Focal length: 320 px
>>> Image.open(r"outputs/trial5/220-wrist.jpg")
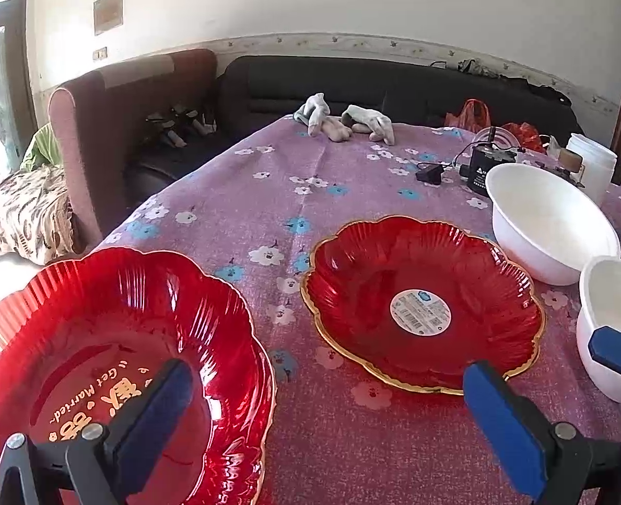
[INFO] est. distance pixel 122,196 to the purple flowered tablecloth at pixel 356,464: 136.4 cm
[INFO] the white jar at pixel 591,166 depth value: 29.9 cm
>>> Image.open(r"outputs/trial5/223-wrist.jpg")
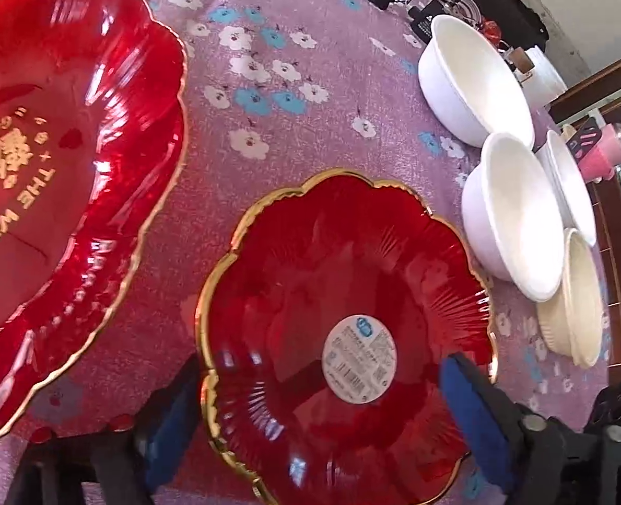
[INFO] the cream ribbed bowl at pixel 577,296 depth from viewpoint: 28.4 cm
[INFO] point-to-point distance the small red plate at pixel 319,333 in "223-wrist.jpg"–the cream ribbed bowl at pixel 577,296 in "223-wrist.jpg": 35.1 cm
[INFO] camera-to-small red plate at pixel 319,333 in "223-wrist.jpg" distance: 13.4 cm
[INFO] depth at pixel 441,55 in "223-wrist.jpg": 19.6 cm
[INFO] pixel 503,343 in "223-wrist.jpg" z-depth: 20.9 cm
